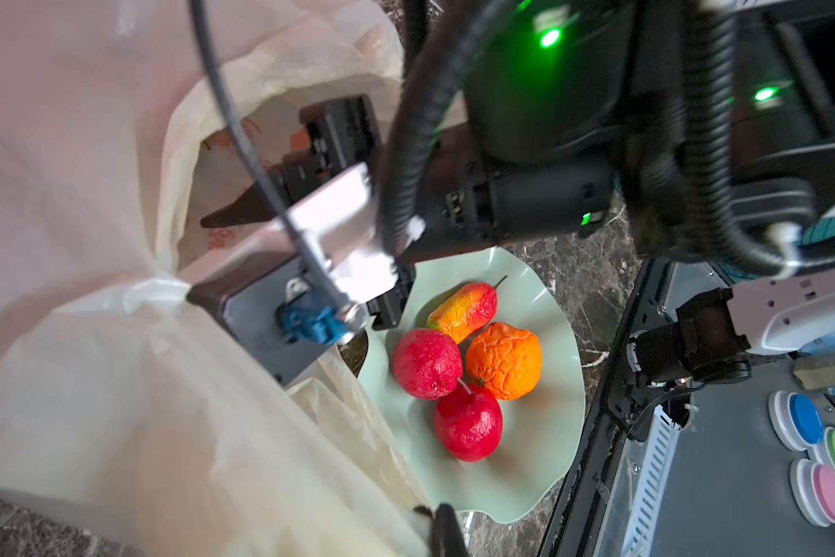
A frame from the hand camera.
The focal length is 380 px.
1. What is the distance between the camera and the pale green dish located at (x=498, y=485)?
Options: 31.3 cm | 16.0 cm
31.3 cm
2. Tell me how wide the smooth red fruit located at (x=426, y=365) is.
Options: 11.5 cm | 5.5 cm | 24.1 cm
5.5 cm
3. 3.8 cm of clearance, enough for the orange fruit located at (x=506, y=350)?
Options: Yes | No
No
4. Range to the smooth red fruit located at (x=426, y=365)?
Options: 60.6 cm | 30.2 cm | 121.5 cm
30.2 cm
